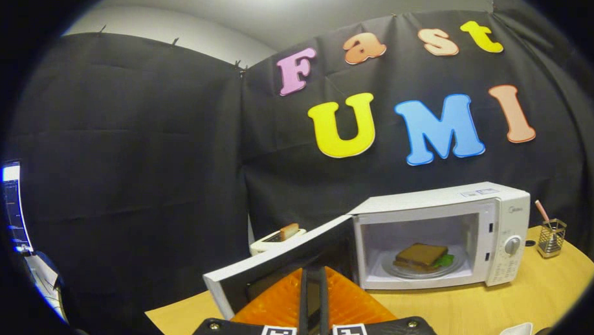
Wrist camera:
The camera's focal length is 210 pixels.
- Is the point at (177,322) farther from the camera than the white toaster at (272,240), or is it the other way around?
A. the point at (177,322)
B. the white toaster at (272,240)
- B
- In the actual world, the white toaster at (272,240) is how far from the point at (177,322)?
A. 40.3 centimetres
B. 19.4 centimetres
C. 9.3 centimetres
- A
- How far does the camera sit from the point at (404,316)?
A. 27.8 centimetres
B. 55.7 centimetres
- A
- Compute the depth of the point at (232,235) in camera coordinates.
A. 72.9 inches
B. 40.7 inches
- B
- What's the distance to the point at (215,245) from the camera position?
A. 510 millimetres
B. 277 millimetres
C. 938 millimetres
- C
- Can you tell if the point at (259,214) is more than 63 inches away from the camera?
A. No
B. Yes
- A
